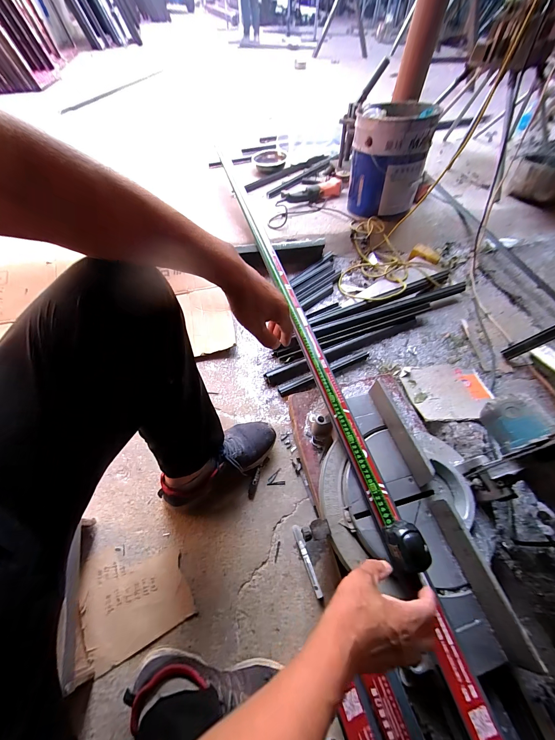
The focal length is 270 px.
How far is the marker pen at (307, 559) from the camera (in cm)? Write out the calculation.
Edges: (295, 525), (320, 601)
True size across the line of sight: about 16.6 cm
Size in pixels = sqrt((320 - 295)^2 + (601 - 525)^2) = 80 px
Distance = focal length * true size / size in pixels = 270 * 16.6 / 80 = 56.0 cm
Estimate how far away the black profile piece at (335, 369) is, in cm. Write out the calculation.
Edges: (278, 393), (369, 354)
True size across the line of sight: about 28.8 cm
Size in pixels = sqrt((369 - 278)^2 + (393 - 354)^2) = 99 px
Distance = focal length * true size / size in pixels = 270 * 28.8 / 99 = 78.5 cm
